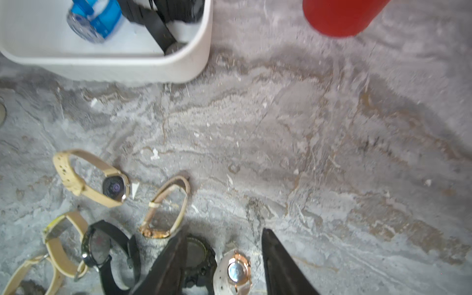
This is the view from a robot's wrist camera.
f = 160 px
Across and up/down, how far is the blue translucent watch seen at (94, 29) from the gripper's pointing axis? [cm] 18cm to the left / 12cm up
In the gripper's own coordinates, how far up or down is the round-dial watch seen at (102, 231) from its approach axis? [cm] 8cm down
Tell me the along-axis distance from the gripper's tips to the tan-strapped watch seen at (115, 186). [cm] 11cm
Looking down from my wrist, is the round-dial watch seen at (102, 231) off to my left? Yes
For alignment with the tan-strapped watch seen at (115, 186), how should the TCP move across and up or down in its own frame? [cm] 15cm to the left / 5cm down
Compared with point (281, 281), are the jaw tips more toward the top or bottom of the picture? Top
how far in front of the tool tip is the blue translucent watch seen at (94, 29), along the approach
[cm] 20cm
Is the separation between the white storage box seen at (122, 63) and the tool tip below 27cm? Yes
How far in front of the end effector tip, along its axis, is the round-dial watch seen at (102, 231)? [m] 0.06m
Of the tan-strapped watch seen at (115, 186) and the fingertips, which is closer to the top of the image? The tan-strapped watch seen at (115, 186)
